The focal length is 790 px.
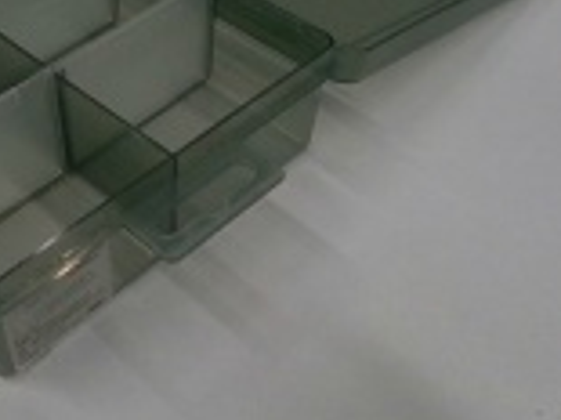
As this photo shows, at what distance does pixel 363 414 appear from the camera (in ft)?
0.672

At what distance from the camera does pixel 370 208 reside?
0.252 metres

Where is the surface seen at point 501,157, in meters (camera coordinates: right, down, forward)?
(0.067, -0.016, 0.272)

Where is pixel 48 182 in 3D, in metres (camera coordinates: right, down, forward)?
(-0.072, -0.009, 0.240)

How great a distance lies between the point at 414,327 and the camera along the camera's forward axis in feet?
0.737

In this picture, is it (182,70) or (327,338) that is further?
(182,70)

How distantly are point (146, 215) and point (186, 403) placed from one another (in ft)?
0.164

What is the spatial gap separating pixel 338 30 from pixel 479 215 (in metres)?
0.091

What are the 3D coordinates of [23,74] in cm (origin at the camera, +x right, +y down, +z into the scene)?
(-7.7, -4.1, 23.2)

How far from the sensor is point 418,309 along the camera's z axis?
229 mm

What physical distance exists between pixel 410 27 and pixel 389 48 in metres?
0.013

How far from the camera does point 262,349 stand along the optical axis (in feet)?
0.703

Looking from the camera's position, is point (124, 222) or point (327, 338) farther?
point (327, 338)

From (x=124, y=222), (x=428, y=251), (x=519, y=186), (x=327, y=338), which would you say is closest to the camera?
(x=124, y=222)

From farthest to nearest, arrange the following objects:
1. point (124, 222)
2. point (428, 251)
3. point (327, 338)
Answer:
point (428, 251) → point (327, 338) → point (124, 222)

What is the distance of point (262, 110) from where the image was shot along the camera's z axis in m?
0.220

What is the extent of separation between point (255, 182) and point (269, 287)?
0.123 ft

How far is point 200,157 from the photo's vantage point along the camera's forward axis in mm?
205

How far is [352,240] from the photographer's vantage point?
24.3cm

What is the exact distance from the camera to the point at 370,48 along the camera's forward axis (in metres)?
0.268

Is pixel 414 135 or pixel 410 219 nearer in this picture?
pixel 410 219

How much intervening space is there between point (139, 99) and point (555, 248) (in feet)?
0.432

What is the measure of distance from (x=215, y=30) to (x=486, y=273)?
0.113m
